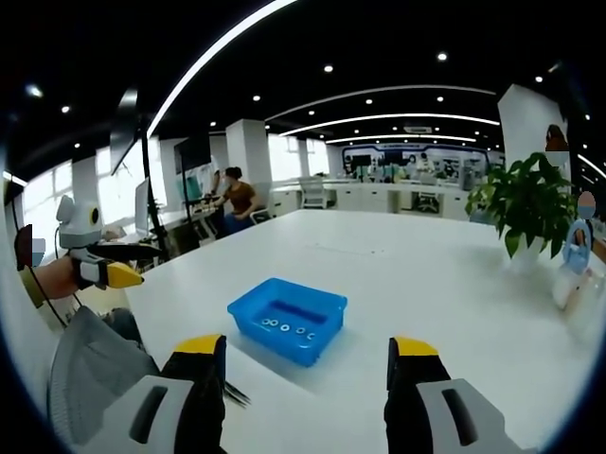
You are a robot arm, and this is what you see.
Is the container seen at (287, 307) nearer to the camera than the surface at (271, 356), or the other way round? Return JSON.
=> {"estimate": "surface at (271, 356)"}
From the camera, how far is the surface at (234, 193), in cm? Return JSON.
=> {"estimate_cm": 220.3}
How far is the surface at (259, 136) from where the picture was taken, in cm? Return JSON.
=> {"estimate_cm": 391.4}
Next: depth of the surface at (182, 239) minus depth of the surface at (370, 332). Use cm. Return JSON.
=> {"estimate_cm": 213.1}
What is the distance between the surface at (403, 297) and the container seen at (287, 307), measured point to point, in cm? Return JSON.
=> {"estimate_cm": 23.7}
Tell me whether the surface at (403, 297) is closer to the camera than the surface at (351, 236). Return JSON.
=> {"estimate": true}
